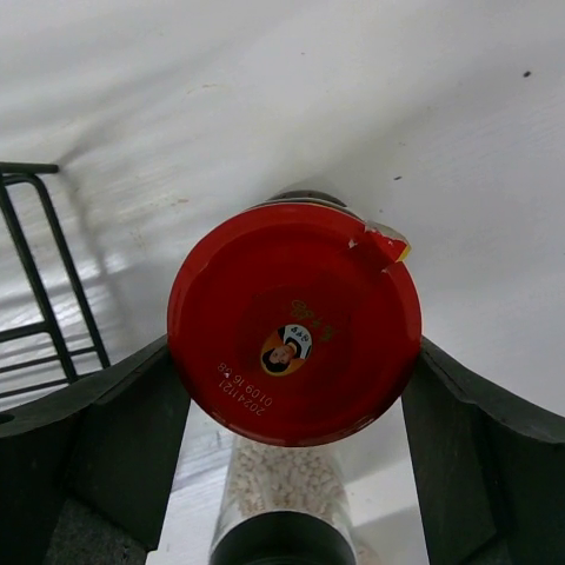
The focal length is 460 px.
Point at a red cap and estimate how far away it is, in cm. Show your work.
Pixel: (294, 317)
Opposite edges: (168, 324), (420, 324)
Apparent size = 420 - 168 = 252 px
True size: about 6.6 cm
Distance = focal length * true size / apparent size = 460 * 6.6 / 252 = 12.0 cm
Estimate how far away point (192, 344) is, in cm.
12.0
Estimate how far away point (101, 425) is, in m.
0.083
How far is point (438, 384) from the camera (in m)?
0.098
